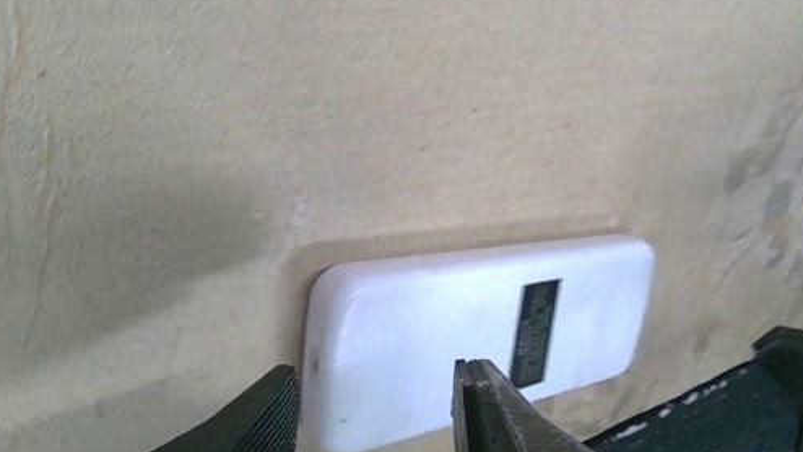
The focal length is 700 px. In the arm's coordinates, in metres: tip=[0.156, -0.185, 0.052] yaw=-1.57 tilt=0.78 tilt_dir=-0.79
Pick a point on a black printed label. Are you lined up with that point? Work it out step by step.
Black printed label: pixel (538, 293)
Where the gripper would land if lowered vertically: (307, 313)
Offset right in the image ≈ 0.076 m
Offset up in the image ≈ -0.009 m, ignoring height (the point only appears above the landing spot because of the viewpoint)
Image right, in the arm's axes = (cos(yaw), sin(yaw)) = (cos(-1.57), sin(-1.57)) = (0.001, -1.000)
Image up, in the arm's axes = (-sin(yaw), cos(yaw)) = (1.000, 0.001)
Move = offset right × image right + offset up × image up = 0.076 × (0.001, -1.000) + (-0.009) × (1.000, 0.001) = (-0.009, -0.076) m
Goal = tip + move = (0.156, -0.185) + (-0.009, -0.076) = (0.147, -0.261) m
Length of the move = √((-0.009)² + (-0.076)²) = 0.077 m
Lined up (within 0.02 m)? 0.077 ≥ 0.02, so no
